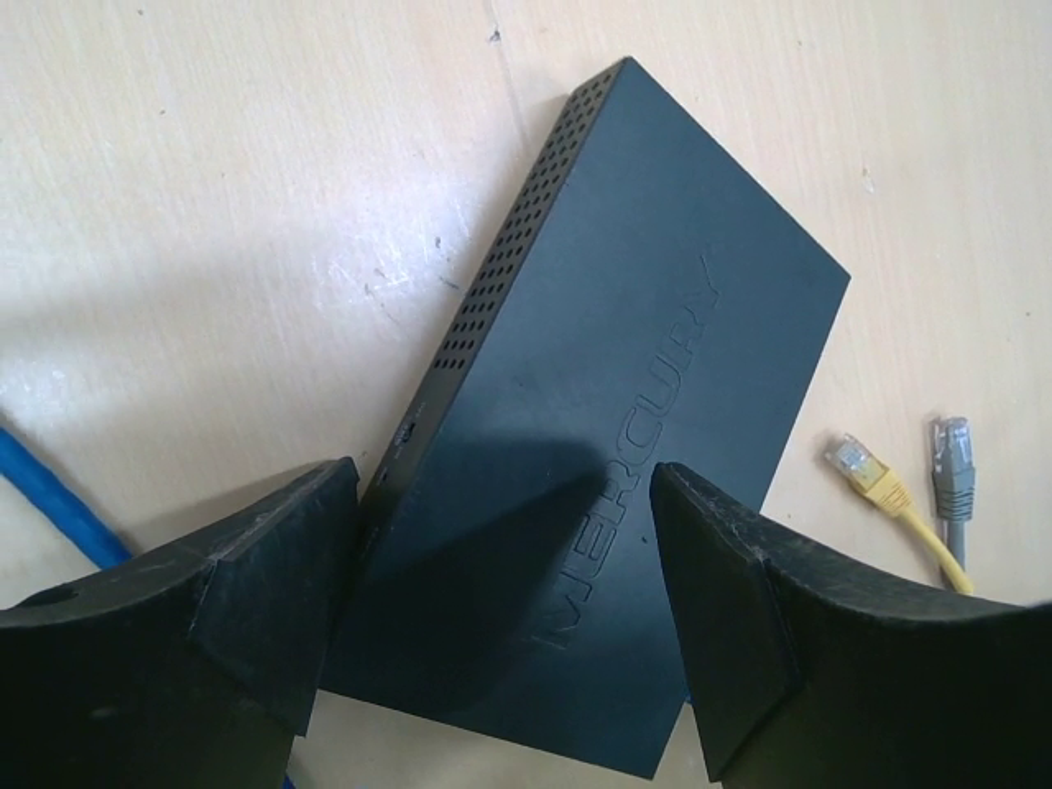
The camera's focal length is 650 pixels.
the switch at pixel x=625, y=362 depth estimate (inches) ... 6.1
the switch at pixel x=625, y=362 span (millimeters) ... 154
